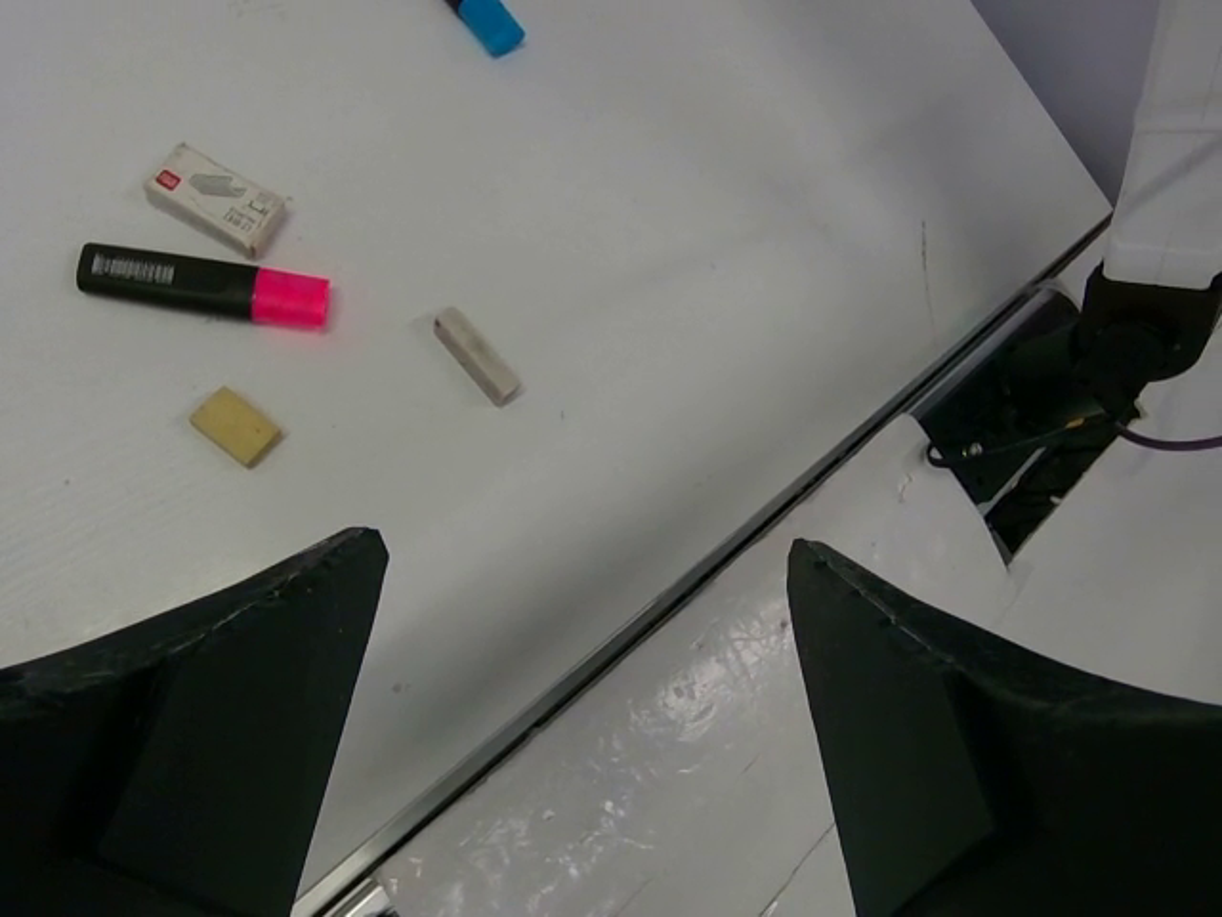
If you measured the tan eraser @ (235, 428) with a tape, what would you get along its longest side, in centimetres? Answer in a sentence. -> The maximum extent of the tan eraser @ (235, 428) is roughly 3.6 cm.
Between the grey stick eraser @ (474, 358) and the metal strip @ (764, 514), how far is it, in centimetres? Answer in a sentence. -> Between the metal strip and the grey stick eraser @ (474, 358), the distance is 19.1 cm.
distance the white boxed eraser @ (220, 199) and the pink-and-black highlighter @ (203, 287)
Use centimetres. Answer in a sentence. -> In the real scene, the white boxed eraser @ (220, 199) and the pink-and-black highlighter are separated by 4.6 cm, point to point.
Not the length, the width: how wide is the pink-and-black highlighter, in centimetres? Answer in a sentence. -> The true width of the pink-and-black highlighter is 2.4 cm.
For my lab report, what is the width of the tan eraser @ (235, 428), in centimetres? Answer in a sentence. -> To fit around the tan eraser @ (235, 428), the fingers should spread 2.3 cm.
